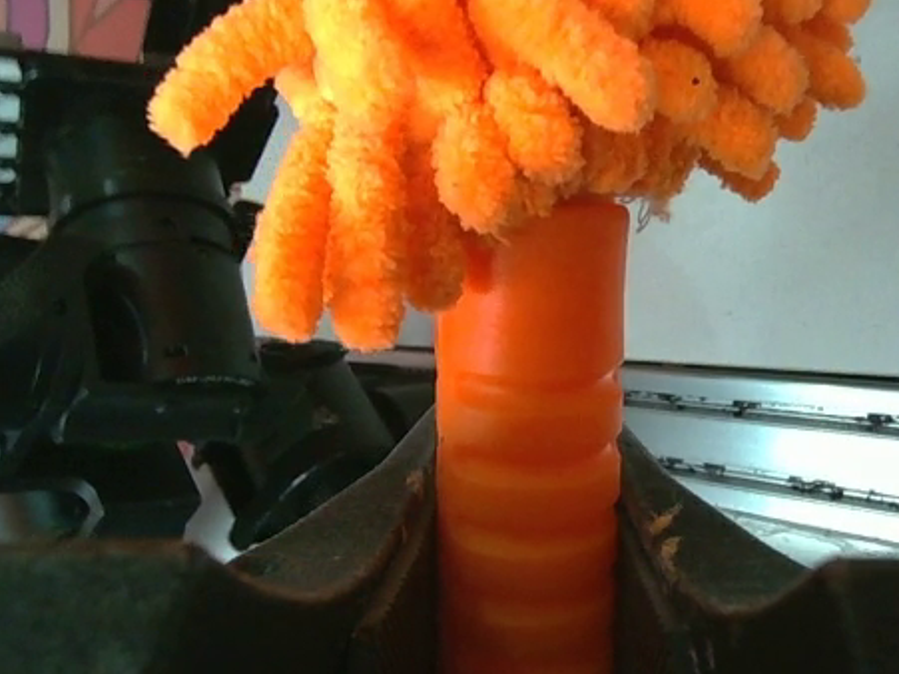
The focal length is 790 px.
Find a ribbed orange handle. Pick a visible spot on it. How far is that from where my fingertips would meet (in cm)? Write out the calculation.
Where the fingertips would meet: at (531, 427), depth ≈ 14.9 cm
Ribbed orange handle: at (531, 337), depth ≈ 9.5 cm
Ahead = object depth - fingertip depth = 9.5 - 14.9 = -5.4 cm
Right of the fingertips ≈ 0.1 cm
Down from the fingertips ≈ -1.7 cm
Total distance = sqrt(ahead^2 + right^2 + down^2) = sqrt((-5.4)^2 + 0.1^2 + (-1.7)^2) = 5.7 cm
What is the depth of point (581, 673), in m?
0.098
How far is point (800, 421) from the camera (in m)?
0.332
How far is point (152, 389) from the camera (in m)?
0.237
